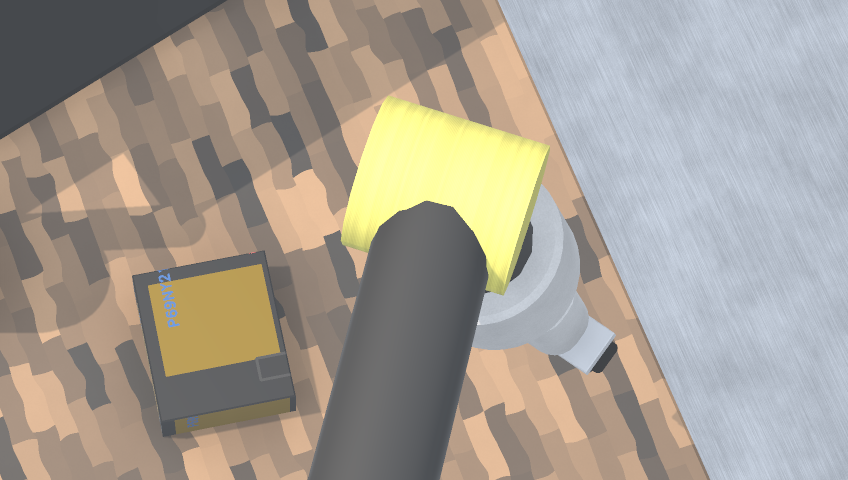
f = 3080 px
**depth of the box located at (214, 343)
Round it. Answer in a sentence.**
From the look of it, the box located at (214, 343) is 163 centimeters from the camera.

**What distance is pixel (422, 204) from the camera at? Round it. Answer in a sentence.**
The depth of pixel (422, 204) is 122 centimeters.

**How far is pixel (540, 362) from me, looking through this camera? Round it. Answer in a sentence.**
Pixel (540, 362) has a depth from the camera of 166 centimeters.

**From where this photo was taken, how far away is pixel (111, 55)? Round it. Answer in a sentence.**
From where the picture was taken, pixel (111, 55) is about 171 centimeters away.

**Which is the more faraway one, pixel (505, 275) or pixel (26, 109)? Answer in a sentence.**
Depth comparison of pixel (505, 275) and pixel (26, 109): the farther is pixel (26, 109).

**For this image, determine the depth of pixel (228, 402). Round it. Answer in a sentence.**
Pixel (228, 402) has a depth from the camera of 162 centimeters.

**How much distance separates the camera from pixel (270, 286)? Round it. Answer in a sentence.**
Pixel (270, 286) lies at roughly 164 centimeters from the camera.

**For the log: distance between the box located at (214, 343) and pixel (270, 286)? Round it. Answer in a sentence.**
Measured in 3D, the distance from the box located at (214, 343) to pixel (270, 286) is 4 centimeters.

